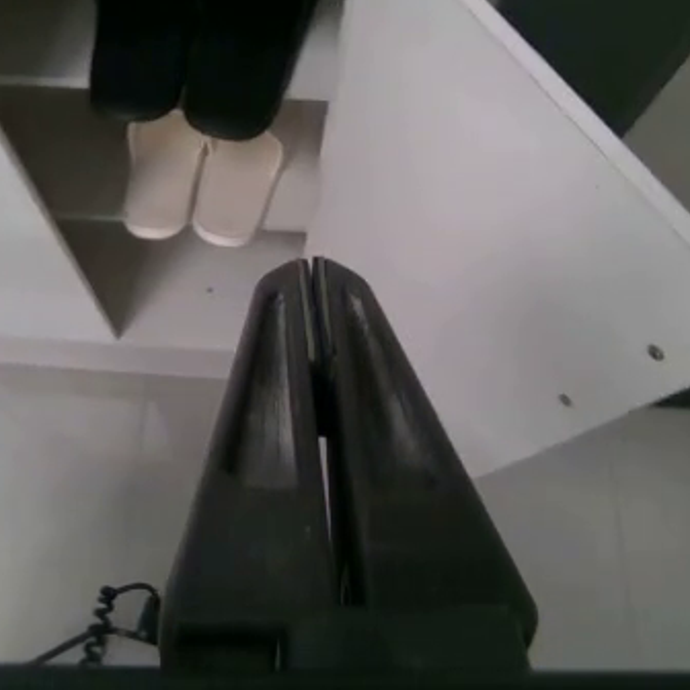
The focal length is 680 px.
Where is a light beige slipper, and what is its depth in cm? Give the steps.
Position in the image: (241, 165)
Endpoints: (202, 174), (270, 197)
Apparent size = sqrt((270 - 202)^2 + (197 - 174)^2) = 72 px
Real size ≈ 8.6 cm
Distance = focal length * real size / apparent size = 680 * 8.6 / 72 = 81.2 cm
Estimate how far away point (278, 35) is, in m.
0.571
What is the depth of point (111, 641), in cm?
100.6
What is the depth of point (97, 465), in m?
1.076
